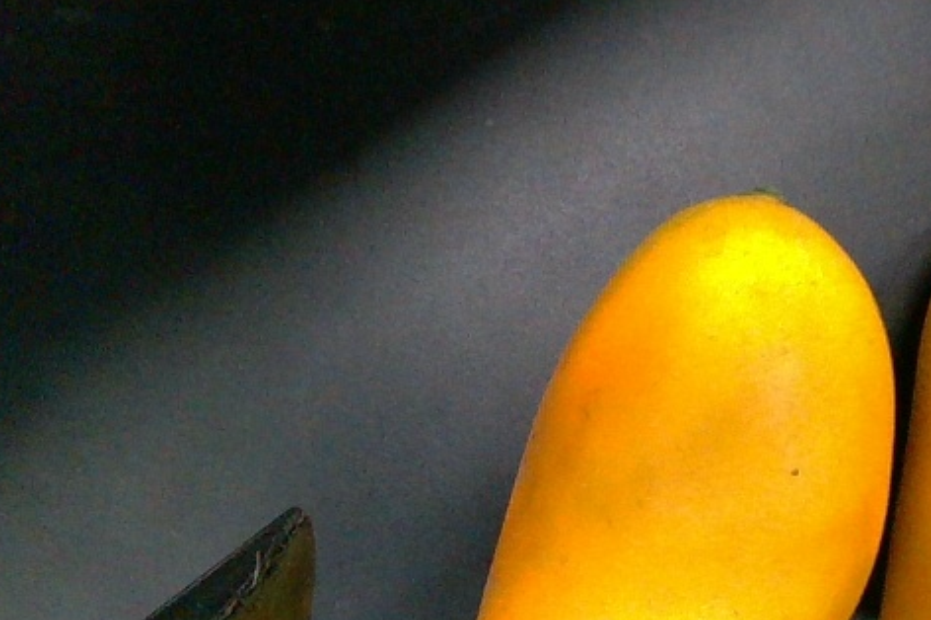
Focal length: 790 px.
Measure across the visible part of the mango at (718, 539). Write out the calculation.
Physical size ~ 5.3 cm
Endpoints: (515, 479), (865, 583)
Size in pixels = sqrt((865 - 515)**2 + (583 - 479)**2) = 365 px
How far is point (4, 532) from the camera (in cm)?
17.7
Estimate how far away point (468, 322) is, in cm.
16.2
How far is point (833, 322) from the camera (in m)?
0.11
